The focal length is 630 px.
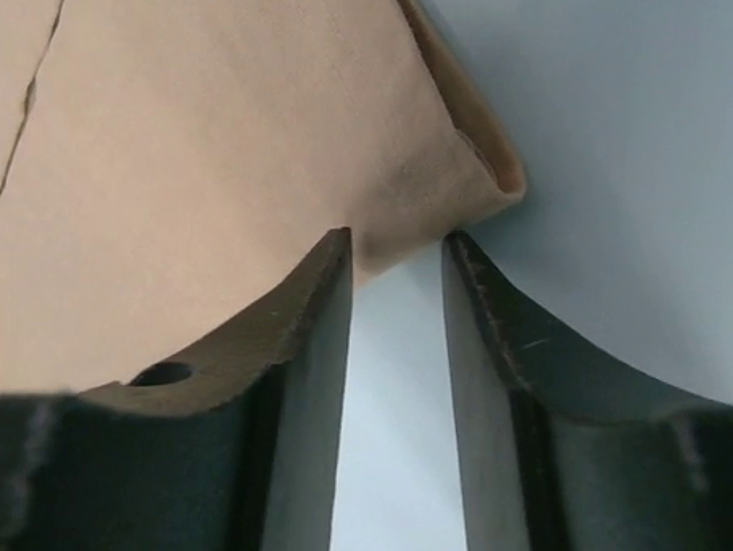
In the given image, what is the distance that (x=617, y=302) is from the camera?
15.4 centimetres

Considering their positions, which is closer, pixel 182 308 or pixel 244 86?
pixel 244 86

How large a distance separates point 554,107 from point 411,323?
0.079 meters

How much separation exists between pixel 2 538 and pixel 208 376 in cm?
3.8

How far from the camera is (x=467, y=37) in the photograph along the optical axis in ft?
0.505

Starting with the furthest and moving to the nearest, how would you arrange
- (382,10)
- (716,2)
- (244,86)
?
(244,86) > (382,10) > (716,2)

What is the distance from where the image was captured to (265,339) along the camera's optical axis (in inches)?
3.55

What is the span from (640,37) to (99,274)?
248 millimetres

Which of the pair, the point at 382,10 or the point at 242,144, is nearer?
the point at 382,10

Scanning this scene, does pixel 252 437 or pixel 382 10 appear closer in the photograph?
pixel 252 437

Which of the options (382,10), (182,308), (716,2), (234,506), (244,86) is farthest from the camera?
(182,308)

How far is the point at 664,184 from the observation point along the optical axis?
5.45 inches

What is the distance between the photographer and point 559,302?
0.535ft

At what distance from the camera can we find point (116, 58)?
23.5 cm

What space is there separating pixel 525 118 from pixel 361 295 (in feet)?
0.260

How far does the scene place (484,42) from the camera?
152 millimetres

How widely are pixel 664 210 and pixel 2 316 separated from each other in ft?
1.224

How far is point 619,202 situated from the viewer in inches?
5.72

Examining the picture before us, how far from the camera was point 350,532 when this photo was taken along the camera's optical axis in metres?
0.246

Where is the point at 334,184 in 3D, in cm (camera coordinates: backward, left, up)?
(-18.9, 1.0, 2.8)

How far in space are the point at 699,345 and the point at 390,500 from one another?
0.125 m

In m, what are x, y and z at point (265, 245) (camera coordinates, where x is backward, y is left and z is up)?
(-0.218, 0.035, 0.011)

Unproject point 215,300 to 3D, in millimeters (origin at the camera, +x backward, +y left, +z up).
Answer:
(-244, 59, -9)
